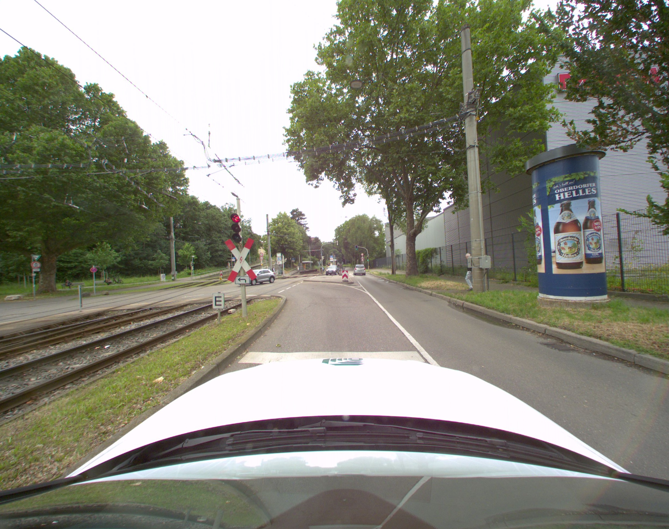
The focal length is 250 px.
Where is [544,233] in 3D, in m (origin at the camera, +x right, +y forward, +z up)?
(5.67, 6.90, 0.80)

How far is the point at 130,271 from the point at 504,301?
207 ft

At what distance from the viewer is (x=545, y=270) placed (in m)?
6.93

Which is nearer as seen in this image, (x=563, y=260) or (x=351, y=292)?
(x=563, y=260)

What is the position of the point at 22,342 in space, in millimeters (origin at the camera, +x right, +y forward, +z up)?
(-8798, 6962, -2194)

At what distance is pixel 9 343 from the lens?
22.3 ft

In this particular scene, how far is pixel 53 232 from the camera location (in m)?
24.9

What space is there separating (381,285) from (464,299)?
961 centimetres

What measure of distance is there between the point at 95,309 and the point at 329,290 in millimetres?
11964

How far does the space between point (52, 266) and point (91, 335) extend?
1094 inches

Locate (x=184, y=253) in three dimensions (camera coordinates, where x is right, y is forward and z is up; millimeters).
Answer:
(-32098, 51938, 1970)

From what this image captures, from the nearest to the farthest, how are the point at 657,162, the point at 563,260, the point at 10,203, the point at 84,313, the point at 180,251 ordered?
the point at 657,162 < the point at 563,260 < the point at 84,313 < the point at 10,203 < the point at 180,251

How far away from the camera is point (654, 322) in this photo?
4.69m

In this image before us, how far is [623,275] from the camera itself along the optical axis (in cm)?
813

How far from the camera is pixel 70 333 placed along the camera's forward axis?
278 inches

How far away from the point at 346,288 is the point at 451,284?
6.33 metres

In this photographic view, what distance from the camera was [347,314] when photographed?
775 centimetres

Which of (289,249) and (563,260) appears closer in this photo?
(563,260)

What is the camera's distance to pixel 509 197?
17.5 m

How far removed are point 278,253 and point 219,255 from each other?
2418 centimetres

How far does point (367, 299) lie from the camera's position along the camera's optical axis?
1105 cm

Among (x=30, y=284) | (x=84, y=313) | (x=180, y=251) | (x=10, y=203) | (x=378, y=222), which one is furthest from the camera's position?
(x=378, y=222)

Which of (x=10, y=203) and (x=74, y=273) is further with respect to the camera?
(x=74, y=273)
